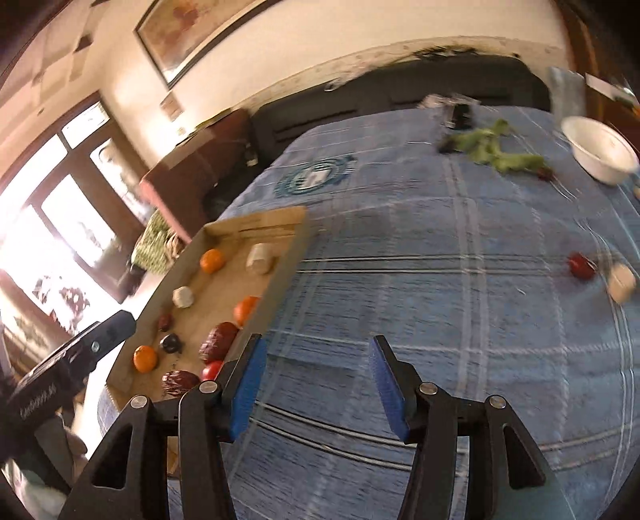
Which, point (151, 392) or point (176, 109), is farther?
point (176, 109)

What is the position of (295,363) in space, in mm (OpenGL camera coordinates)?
(-16, -71, -191)

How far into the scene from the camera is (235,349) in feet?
0.581

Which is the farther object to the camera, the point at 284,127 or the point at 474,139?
the point at 284,127

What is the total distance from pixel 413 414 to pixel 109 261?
3426mm

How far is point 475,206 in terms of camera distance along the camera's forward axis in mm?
199

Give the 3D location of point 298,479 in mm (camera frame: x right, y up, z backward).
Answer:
(-12, -138, -125)

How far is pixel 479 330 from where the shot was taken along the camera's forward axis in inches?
5.73

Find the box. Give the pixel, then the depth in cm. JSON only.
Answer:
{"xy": [294, 244], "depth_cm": 24.5}

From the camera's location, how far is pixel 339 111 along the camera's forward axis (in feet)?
3.712

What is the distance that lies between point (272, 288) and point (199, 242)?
216 millimetres

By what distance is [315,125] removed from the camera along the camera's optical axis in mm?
1258

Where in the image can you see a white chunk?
(621,279)

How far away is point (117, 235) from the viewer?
2316 millimetres

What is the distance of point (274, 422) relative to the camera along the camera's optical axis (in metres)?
0.162

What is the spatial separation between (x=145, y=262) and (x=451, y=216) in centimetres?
227.3

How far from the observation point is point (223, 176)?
4.849 ft

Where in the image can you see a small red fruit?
(582, 265)

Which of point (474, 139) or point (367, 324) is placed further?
point (474, 139)

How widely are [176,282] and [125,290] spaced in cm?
301.0
